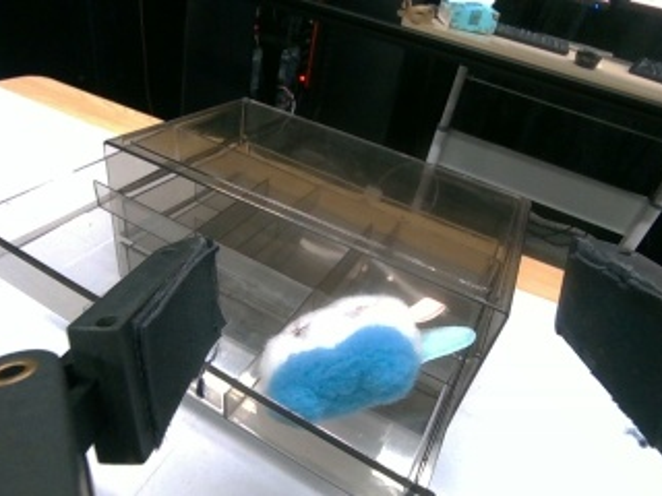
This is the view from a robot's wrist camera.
Input: Whats the length of the plush toy
Tell me briefly.
Output: I'd guess 8.5 cm.
